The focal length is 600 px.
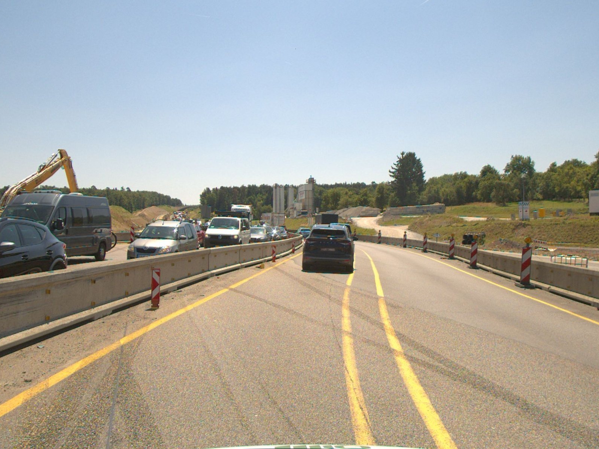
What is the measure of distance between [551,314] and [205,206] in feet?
223

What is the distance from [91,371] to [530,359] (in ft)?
16.4

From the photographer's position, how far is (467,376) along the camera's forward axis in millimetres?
6386

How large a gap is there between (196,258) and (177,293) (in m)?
3.02

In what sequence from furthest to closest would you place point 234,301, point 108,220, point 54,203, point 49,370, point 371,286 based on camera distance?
1. point 108,220
2. point 54,203
3. point 371,286
4. point 234,301
5. point 49,370

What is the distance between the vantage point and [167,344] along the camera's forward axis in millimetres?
7589

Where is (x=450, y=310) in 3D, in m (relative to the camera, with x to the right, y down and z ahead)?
(2.87, 1.55, 11.53)

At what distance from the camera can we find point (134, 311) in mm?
10406

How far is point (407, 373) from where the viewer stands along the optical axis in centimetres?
646

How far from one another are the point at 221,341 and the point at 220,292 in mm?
5728

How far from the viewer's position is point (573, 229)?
77932mm

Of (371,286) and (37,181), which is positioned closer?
(371,286)

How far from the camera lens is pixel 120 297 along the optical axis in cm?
1052

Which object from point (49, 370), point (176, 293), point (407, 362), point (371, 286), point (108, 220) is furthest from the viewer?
point (108, 220)

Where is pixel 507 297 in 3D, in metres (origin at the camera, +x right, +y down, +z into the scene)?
(4.99, 1.67, 14.57)

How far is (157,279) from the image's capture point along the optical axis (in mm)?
10793

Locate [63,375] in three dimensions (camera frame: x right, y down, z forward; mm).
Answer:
(-2306, 1408, 5879)

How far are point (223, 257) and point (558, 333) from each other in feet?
38.9

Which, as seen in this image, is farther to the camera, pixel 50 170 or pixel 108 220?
pixel 50 170

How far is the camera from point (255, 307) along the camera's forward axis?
36.5 ft

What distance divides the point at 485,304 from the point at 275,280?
238 inches

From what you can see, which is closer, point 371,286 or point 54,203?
point 371,286

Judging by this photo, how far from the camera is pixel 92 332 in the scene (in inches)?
320
